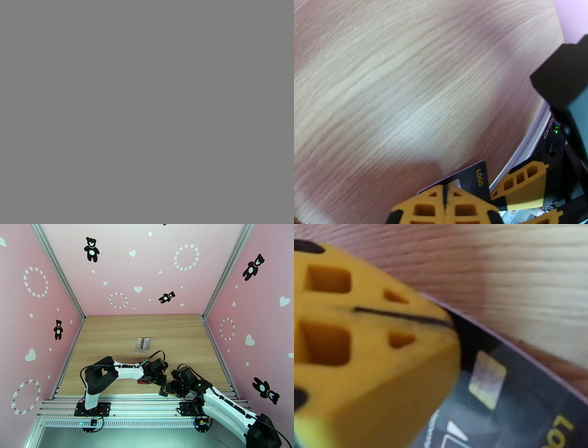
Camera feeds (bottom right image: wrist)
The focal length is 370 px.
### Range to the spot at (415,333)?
Looks like 2.7 in.

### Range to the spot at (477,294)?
Looks like 2.9 in.

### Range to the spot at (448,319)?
Looks like 3.0 in.

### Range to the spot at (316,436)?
Looks like 2.0 in.

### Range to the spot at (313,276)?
Looks like 3.0 in.

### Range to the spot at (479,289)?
Looks like 2.9 in.

